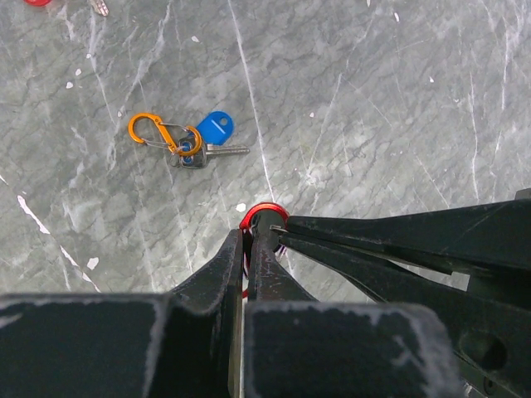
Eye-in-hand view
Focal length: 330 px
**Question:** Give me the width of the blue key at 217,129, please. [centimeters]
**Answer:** 2.7cm

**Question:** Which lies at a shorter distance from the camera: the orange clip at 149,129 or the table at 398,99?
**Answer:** the orange clip

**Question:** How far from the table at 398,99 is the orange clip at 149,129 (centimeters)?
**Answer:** 22.1cm

